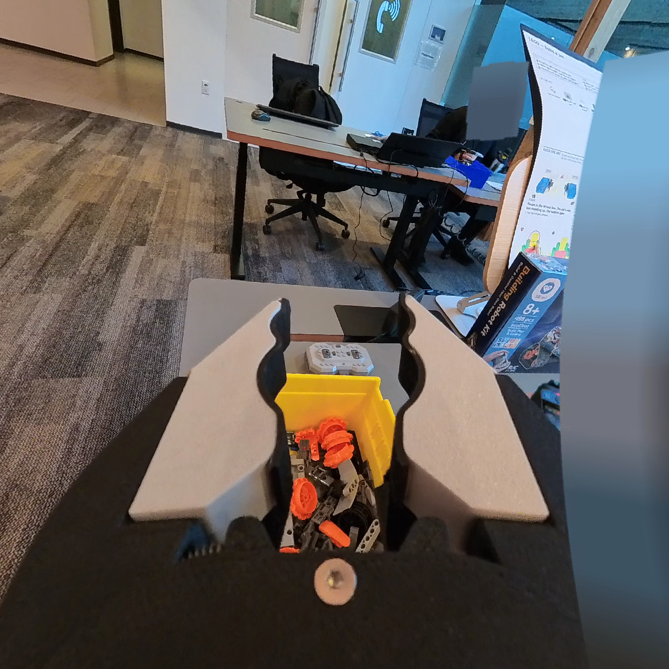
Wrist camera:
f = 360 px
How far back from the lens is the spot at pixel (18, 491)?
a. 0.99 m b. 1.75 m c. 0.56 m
a
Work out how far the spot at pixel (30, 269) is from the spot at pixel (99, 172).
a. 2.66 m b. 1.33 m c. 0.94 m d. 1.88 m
b
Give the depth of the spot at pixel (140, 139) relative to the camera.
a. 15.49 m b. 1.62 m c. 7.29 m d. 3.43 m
d
